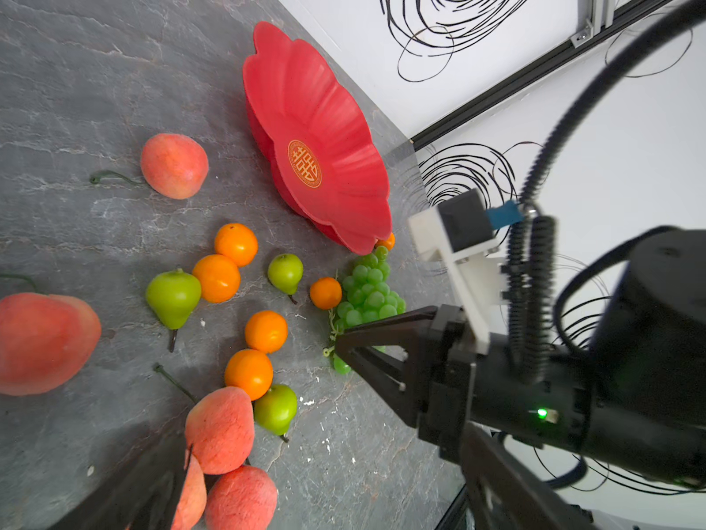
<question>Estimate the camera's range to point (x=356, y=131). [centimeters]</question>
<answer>43.7 cm or so.</answer>
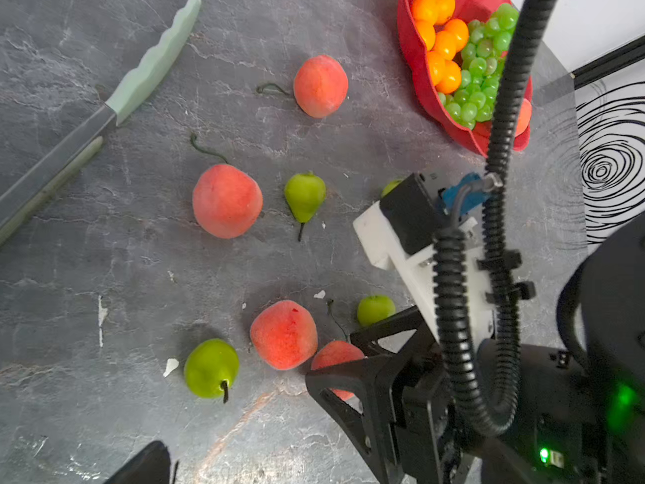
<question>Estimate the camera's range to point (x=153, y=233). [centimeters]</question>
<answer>20.5 cm or so.</answer>
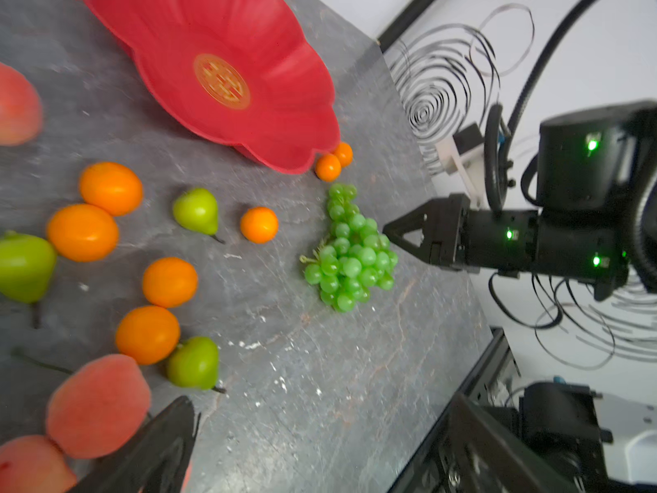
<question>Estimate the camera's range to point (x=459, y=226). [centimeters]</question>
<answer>26.4 cm or so.</answer>
